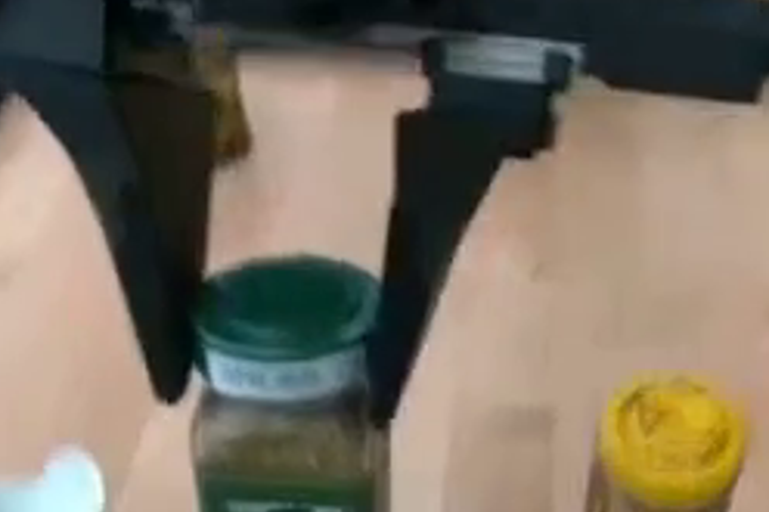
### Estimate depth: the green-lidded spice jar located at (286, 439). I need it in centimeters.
22 cm

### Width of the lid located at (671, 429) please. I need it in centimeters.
5 cm

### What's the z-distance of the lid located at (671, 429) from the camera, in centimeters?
33 cm

